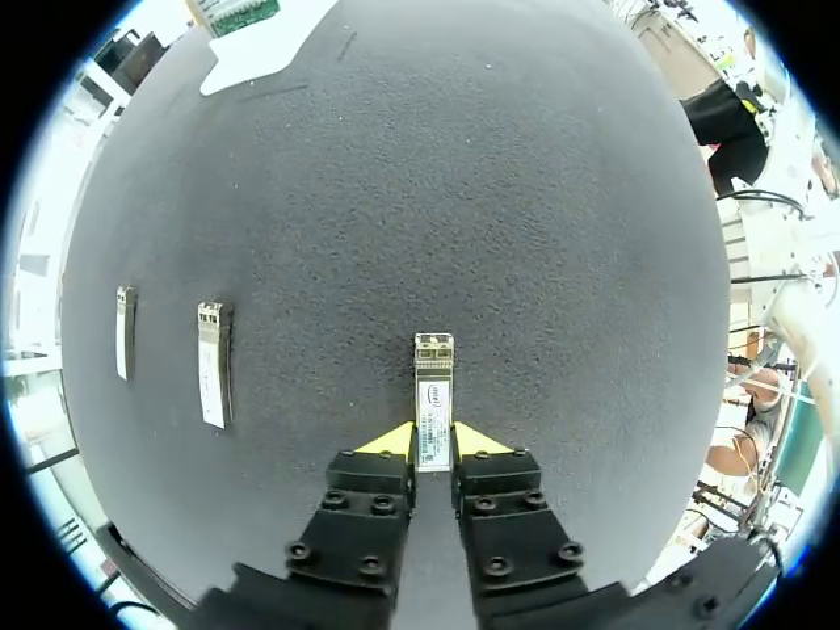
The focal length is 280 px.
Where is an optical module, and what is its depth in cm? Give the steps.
Pixel: (435, 378)
Edge pixels: (415, 402), (452, 402)
Size in pixels = 452 − 415 = 37 px
Actual size ≈ 1.4 cm
Distance = focal length × actual size ÷ size in pixels = 280 × 1.4 ÷ 37 = 10.6 cm
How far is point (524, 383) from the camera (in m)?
0.11
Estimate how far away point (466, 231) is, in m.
0.11
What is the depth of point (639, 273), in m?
0.12
